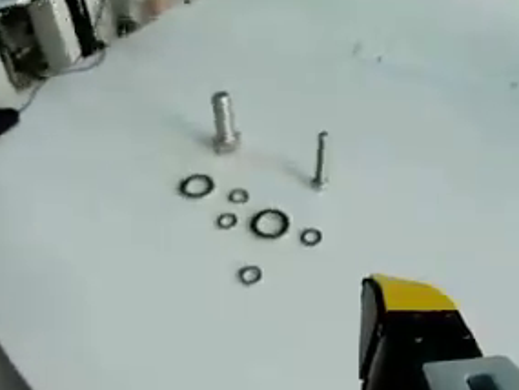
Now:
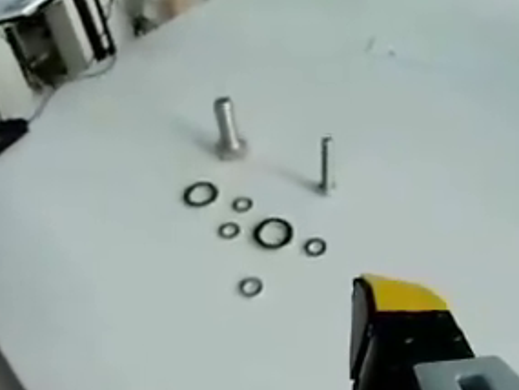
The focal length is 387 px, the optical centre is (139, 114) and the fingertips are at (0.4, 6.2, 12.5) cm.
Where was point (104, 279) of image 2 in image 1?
[101, 269]
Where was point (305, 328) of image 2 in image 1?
[304, 316]
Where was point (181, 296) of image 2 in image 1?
[179, 285]
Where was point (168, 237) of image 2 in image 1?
[164, 229]
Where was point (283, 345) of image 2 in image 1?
[283, 332]
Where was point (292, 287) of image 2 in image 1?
[289, 275]
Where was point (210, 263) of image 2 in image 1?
[206, 253]
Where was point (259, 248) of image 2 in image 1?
[257, 238]
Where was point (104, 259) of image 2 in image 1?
[100, 249]
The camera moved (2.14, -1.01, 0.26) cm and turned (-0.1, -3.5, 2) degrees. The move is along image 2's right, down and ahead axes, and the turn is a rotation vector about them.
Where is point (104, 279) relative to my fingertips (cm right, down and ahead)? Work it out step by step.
Same point in image 1: (101, 269)
Lens distortion: large, but it mostly cancels out here
Corrected for the turn = (101, 269) rotated by (0.1, 3.5, -2) degrees = (130, 268)
Parallax in x = 130 - 104 = 26 px
Pixels from centre = 130 - 139 = -9 px
Depth = (focal length * move right - pixels from centre * move ahead) / parallax = (387 * 2.14 - (-9) * 0.26) / 26 = (828.18 - (-2.34)) / 26 = 830.52 / 26 = 31.9 cm
Right of the camera ~ -3.1 cm
Down from the camera ~ 14.6 cm
Offset = (right, down, depth) - fingertips = (-3.1, 14.6, 31.9) - (0.4, 6.2, 12.5) = (-3.5, 8.4, 19.4) cm
Between the fingers? no
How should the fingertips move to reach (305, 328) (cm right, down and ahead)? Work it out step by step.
Same point in image 1: (304, 316)
Lens distortion: large, but it mostly cancels out here
Corrected for the turn = (304, 316) rotated by (0.1, 3.5, -2) degrees = (340, 315)
Parallax in x = 340 - 305 = 35 px
Pixels from centre = 340 - 139 = 201 px
Depth = (focal length * move right - pixels from centre * move ahead) / parallax = (387 * 2.14 - 201 * 0.26) / 35 = (828.18 - 52.26) / 35 = 775.92 / 35 = 22.2 cm
Right of the camera ~ 11.5 cm
Down from the camera ~ 15.0 cm
Offset = (right, down, depth) - fingertips = (11.5, 15.0, 22.2) - (0.4, 6.2, 12.5) = (11.1, 8.8, 9.7) cm
Between the fingers? no
